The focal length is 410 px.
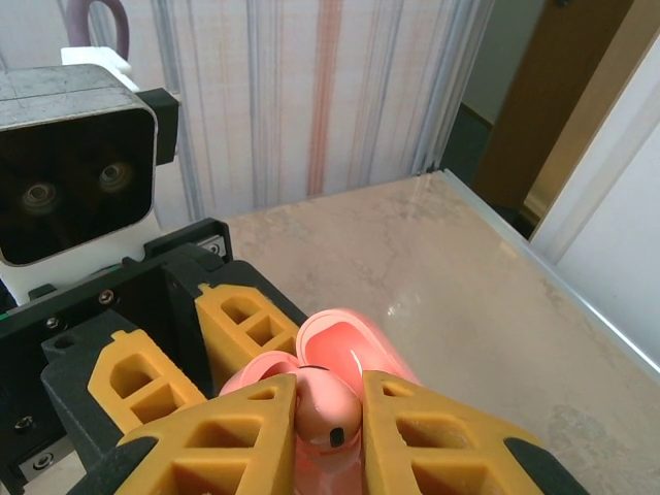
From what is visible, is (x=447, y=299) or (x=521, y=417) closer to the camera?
(x=521, y=417)

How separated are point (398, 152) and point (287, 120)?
26.1cm

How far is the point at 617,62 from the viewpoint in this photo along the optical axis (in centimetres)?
55.5

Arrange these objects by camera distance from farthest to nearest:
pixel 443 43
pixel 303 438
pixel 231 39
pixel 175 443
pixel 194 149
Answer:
pixel 443 43 > pixel 194 149 > pixel 231 39 > pixel 303 438 > pixel 175 443

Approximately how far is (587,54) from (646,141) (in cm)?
114.6

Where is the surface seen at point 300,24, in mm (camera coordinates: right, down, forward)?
(-38, -311, 569)

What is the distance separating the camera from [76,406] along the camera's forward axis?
0.310 ft

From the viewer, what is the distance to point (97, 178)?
11.1 cm

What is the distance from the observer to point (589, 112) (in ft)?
1.987

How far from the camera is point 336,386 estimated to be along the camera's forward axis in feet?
0.284

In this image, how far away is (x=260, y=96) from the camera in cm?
61.5

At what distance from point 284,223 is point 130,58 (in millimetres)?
307

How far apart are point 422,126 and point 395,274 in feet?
1.146

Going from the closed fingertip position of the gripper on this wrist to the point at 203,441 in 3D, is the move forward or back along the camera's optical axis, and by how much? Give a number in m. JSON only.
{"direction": "back", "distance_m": 0.023}

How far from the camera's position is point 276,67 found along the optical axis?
0.596m

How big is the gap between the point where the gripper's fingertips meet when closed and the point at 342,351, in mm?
16

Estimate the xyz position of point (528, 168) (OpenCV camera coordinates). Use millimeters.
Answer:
(882, -335, 1772)

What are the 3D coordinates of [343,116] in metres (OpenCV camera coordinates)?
(0.028, -0.224, 0.704)

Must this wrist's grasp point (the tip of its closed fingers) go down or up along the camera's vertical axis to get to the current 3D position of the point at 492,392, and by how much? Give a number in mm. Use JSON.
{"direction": "down", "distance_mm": 141}

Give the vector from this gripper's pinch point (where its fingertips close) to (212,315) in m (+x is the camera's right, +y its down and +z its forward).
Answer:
(-0.035, -0.013, 0.028)

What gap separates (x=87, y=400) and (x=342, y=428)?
0.062 meters

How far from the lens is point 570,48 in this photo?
4.809ft

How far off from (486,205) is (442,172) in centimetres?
11.6

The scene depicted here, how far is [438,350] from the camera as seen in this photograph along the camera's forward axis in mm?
513

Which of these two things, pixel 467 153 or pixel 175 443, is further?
pixel 467 153

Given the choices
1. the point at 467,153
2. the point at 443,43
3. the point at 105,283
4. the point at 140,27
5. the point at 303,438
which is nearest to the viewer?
the point at 303,438

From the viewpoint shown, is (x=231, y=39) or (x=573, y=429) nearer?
(x=573, y=429)
